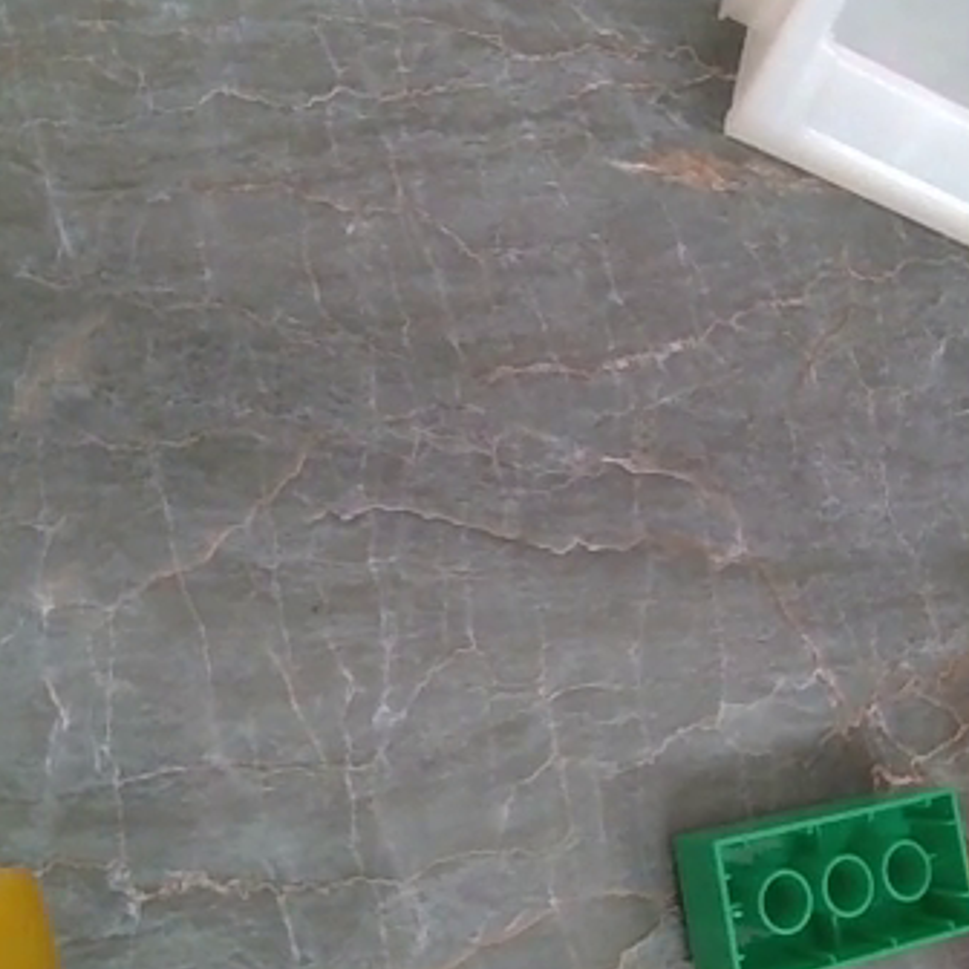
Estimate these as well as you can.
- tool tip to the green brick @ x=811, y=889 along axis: 11.5 cm
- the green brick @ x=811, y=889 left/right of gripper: right
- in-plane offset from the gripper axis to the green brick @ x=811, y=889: right by 4.6 cm / down by 11.0 cm
